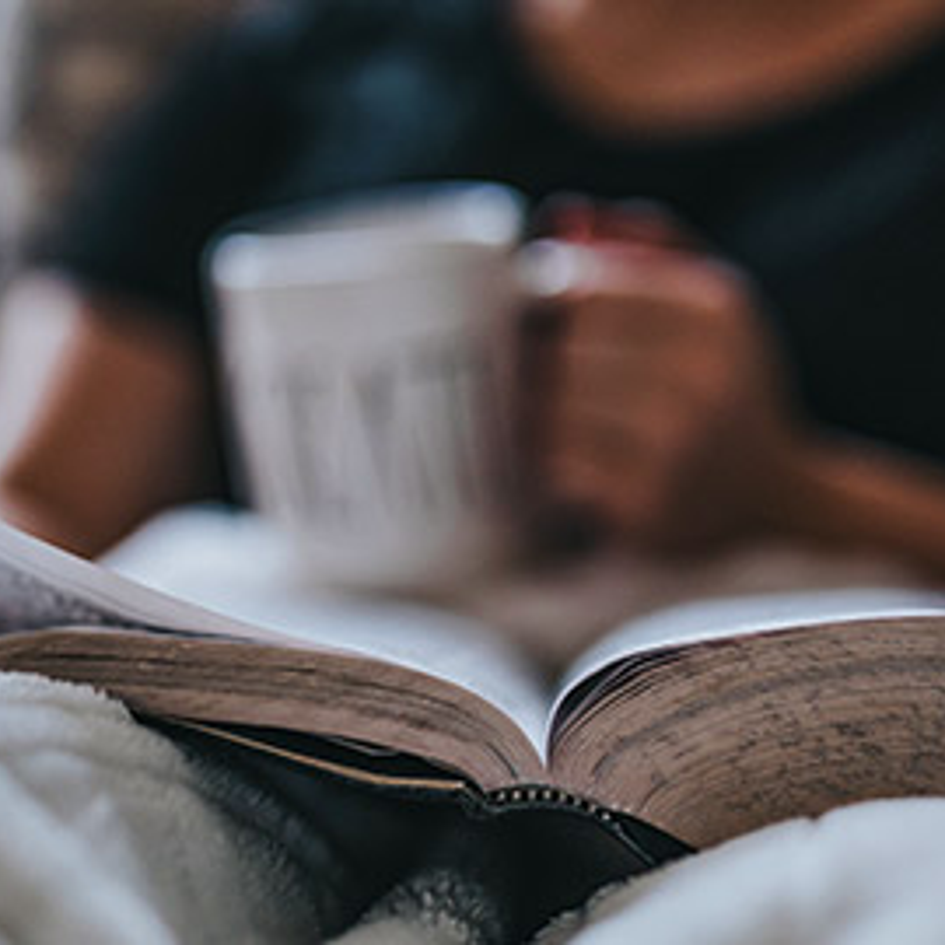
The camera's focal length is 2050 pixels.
What's the grasp width for the white ceramic mug?
Answer:
10cm
From where this photo was taken, how far away is the white ceramic mug?
Answer:
52cm
